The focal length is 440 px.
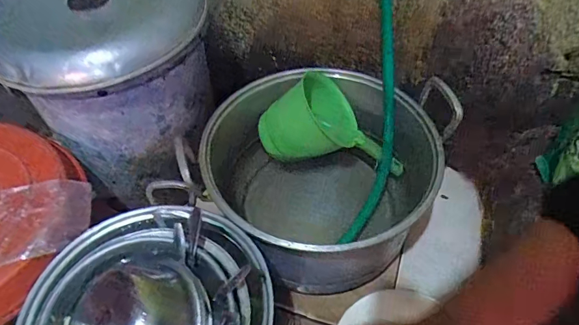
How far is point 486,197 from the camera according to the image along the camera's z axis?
2.708 feet

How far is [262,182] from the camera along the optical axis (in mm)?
790

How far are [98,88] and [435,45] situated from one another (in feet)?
1.719

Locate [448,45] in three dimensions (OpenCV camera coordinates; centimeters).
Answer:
(26.1, -19.1, 71.9)

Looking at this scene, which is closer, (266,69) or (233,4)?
(233,4)

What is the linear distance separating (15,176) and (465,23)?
0.700 metres

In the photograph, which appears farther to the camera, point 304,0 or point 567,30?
point 304,0

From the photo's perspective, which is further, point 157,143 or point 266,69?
point 266,69

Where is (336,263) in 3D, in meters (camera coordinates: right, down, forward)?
(0.066, 0.141, 0.612)

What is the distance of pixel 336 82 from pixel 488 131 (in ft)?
0.954

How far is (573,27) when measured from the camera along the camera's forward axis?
628 millimetres

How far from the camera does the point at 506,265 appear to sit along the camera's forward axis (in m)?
0.362

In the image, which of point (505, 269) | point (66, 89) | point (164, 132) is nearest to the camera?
point (505, 269)

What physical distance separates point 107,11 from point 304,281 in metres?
0.485

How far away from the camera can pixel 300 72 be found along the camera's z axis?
749 mm

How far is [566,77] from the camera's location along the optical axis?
2.254 feet

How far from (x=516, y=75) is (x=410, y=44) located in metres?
0.177

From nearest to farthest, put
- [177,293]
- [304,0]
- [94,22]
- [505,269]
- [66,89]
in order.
1. [505,269]
2. [177,293]
3. [66,89]
4. [94,22]
5. [304,0]

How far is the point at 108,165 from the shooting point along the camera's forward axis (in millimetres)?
713

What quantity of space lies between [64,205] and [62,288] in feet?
0.445

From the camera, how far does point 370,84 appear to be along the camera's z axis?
736mm

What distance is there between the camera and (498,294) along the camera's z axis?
346 millimetres

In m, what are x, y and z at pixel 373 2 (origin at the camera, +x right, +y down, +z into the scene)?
(0.135, -0.257, 0.704)
